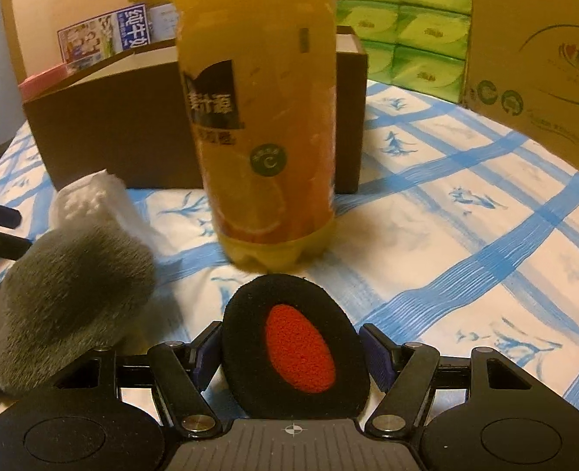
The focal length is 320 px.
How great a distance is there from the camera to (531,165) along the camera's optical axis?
30.5cm

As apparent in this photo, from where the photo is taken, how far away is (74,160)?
0.275 meters

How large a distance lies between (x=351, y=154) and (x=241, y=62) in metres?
0.137

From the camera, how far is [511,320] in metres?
0.161

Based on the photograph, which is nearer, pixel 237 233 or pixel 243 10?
pixel 243 10

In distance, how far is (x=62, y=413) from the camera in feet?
0.160

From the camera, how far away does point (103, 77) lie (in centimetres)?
21.4

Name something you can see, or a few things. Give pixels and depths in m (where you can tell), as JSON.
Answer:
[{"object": "cardboard box", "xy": [554, 59]}, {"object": "tall orange juice bottle", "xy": [258, 124], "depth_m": 0.146}, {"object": "grey cloth", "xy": [63, 290], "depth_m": 0.121}, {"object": "tissue", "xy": [98, 198], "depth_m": 0.153}]

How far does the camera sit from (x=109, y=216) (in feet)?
0.508

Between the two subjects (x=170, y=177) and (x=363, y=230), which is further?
(x=170, y=177)

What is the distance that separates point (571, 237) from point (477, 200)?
104 millimetres

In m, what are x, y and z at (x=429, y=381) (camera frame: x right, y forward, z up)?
(0.035, 0.071, -0.037)

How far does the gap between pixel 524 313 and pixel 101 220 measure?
256 millimetres

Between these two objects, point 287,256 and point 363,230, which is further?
point 363,230

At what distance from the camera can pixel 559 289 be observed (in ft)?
0.572

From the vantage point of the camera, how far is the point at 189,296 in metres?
0.194

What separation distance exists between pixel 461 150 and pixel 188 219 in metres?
0.301

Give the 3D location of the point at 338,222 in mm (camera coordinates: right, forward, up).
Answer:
(37, 241, 10)
